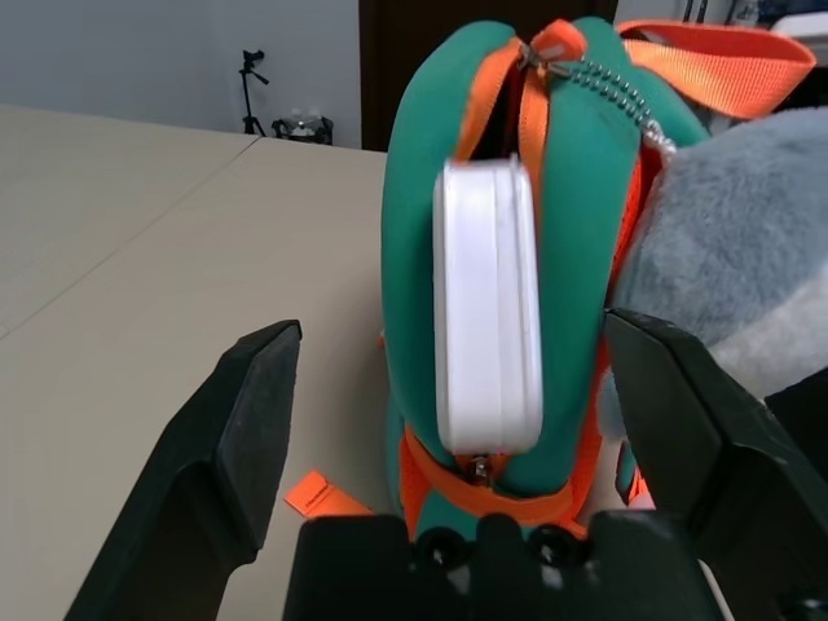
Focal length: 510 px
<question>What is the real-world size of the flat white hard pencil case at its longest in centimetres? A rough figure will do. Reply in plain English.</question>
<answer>The estimate for the length of the flat white hard pencil case is 9 centimeters.</answer>
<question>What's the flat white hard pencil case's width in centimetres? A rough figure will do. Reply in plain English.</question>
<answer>To fit around the flat white hard pencil case, the fingers should spread 3 centimeters.</answer>
